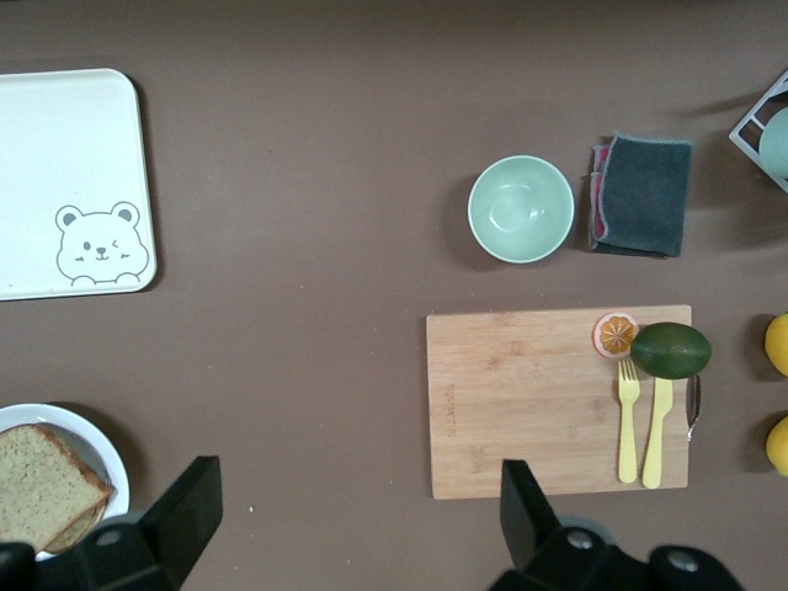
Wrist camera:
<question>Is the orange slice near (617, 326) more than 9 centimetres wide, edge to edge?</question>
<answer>no</answer>
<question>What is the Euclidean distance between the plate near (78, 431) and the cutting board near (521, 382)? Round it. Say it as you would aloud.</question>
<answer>fifty-five centimetres</answer>
